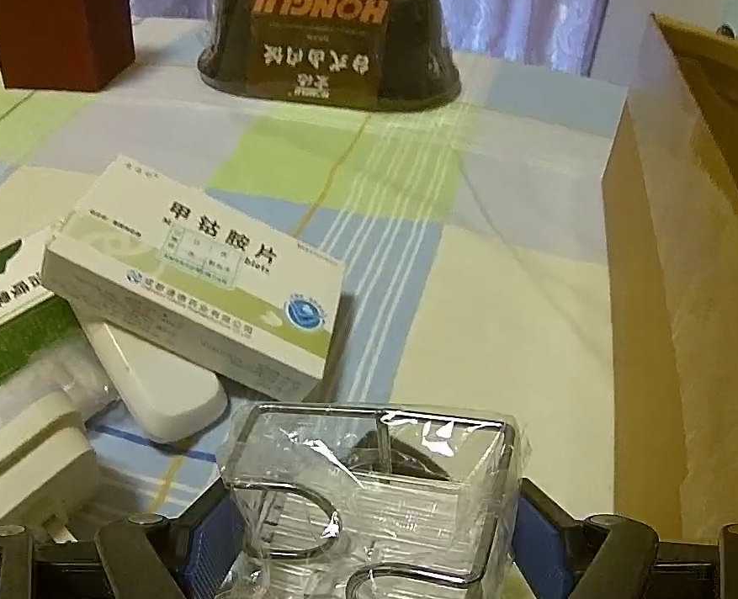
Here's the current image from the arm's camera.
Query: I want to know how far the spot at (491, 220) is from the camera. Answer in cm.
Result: about 36.0 centimetres
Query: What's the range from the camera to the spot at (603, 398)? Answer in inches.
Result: about 10.7 inches
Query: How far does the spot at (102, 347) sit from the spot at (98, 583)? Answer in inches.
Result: about 6.8 inches
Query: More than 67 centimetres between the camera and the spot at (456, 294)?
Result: no
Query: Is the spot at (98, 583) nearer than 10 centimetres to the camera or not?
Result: yes
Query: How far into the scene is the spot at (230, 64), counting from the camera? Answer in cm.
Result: about 44.5 centimetres
